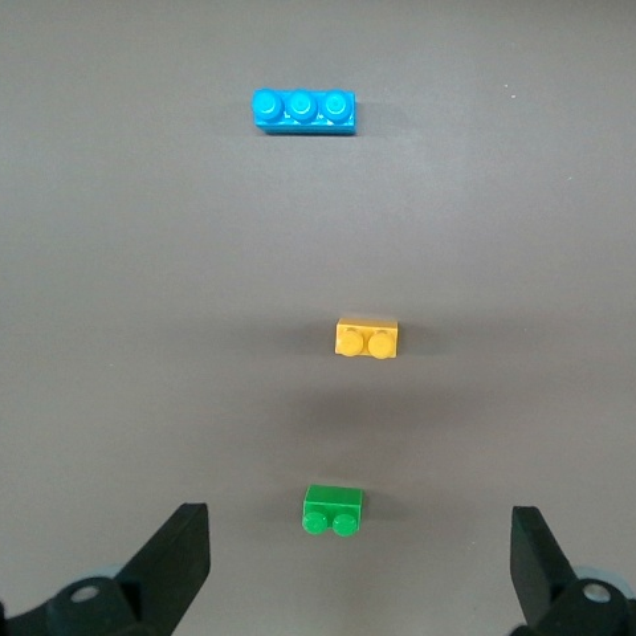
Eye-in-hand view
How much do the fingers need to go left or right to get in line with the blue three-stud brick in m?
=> Left: 0.077 metres.
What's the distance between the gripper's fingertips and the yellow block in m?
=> 0.359 metres.
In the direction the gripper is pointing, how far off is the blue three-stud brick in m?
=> 0.332 metres.
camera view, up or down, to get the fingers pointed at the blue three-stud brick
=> Up.
